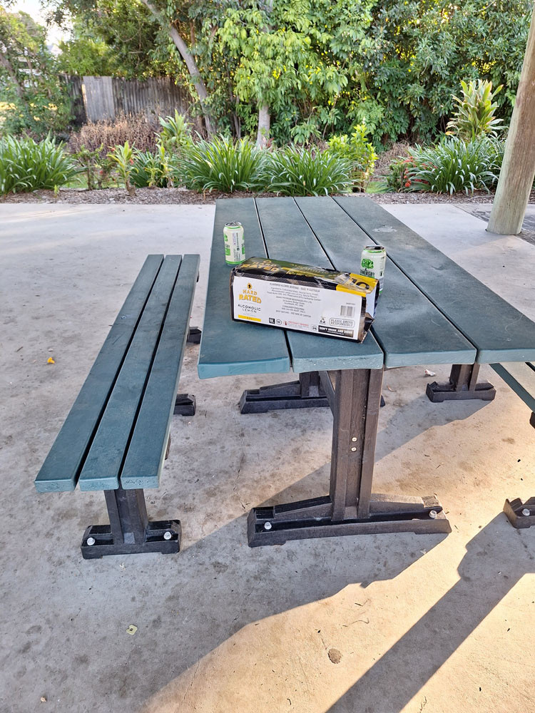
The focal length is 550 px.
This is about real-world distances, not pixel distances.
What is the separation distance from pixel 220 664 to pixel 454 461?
1341mm

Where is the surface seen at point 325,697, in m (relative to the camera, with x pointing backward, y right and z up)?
(-1.49, 0.16, -0.93)

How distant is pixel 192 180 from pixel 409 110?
8392mm

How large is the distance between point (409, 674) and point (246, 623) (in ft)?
1.63

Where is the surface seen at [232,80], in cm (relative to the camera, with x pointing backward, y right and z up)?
(-1274, -82, 641)

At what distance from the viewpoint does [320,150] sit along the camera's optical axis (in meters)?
8.34

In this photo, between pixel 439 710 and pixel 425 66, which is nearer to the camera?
pixel 439 710

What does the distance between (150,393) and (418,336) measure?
96 centimetres

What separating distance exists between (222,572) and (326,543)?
397 millimetres

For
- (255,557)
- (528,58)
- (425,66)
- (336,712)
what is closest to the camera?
(336,712)

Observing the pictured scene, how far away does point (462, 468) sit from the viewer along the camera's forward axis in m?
2.38

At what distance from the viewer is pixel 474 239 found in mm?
5242

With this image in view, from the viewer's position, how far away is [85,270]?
4.60 metres

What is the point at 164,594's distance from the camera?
180 cm

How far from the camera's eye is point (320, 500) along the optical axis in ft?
6.77

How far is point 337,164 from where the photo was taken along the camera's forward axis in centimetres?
662

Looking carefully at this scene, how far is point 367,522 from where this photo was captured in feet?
6.68

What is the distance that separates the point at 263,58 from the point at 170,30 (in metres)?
2.69

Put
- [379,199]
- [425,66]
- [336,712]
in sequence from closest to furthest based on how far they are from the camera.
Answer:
[336,712], [379,199], [425,66]

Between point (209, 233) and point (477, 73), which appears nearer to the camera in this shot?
point (209, 233)

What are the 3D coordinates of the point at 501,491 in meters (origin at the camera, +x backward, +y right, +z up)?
(-2.22, 0.95, -0.55)

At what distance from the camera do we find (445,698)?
149cm

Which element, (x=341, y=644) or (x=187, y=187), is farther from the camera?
(x=187, y=187)
